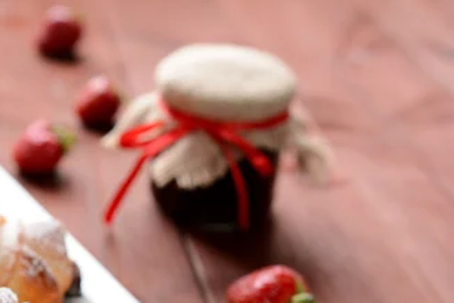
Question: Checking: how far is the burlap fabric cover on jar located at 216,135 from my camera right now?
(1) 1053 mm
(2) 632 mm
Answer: (2) 632 mm

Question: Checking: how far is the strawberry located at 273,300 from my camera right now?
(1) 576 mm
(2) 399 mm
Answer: (1) 576 mm

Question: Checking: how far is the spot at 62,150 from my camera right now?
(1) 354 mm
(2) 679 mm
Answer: (2) 679 mm

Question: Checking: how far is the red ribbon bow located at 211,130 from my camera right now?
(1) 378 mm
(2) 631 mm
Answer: (2) 631 mm

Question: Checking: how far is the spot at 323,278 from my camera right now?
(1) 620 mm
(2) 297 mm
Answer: (1) 620 mm

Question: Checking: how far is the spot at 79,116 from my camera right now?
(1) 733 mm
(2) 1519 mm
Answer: (1) 733 mm

